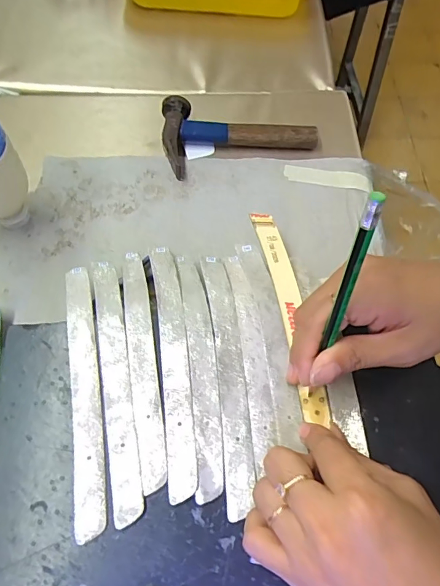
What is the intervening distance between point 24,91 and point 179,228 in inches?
10.02

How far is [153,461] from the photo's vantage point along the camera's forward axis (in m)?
0.266

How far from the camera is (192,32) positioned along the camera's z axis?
0.537 meters

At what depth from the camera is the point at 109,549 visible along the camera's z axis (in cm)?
24.6

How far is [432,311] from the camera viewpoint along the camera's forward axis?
0.783 feet

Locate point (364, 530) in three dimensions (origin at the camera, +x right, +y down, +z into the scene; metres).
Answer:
(0.065, 0.106, 0.190)

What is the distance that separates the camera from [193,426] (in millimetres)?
275

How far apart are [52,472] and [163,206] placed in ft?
0.818

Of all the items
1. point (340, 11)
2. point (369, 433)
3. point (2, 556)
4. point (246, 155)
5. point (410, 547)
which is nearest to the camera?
point (410, 547)

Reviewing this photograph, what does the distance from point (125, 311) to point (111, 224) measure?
121mm

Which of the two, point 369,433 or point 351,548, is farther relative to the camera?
point 369,433

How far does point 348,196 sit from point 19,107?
1.175 ft

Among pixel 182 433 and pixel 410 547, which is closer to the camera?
pixel 410 547

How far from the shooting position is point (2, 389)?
0.283 metres

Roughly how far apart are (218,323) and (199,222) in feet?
0.436

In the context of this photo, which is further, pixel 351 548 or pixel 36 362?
pixel 36 362

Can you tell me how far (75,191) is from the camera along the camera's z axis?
41.3 centimetres

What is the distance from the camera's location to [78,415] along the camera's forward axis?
276mm

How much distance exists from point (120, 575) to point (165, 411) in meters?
0.093

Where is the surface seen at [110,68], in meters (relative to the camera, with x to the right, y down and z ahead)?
(-0.127, -0.262, 0.497)

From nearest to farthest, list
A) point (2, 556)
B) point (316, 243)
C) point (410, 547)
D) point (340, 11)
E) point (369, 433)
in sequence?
point (410, 547)
point (2, 556)
point (369, 433)
point (316, 243)
point (340, 11)

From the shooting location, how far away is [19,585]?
0.236 m

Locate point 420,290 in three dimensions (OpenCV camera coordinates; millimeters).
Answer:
(114, -1, 243)
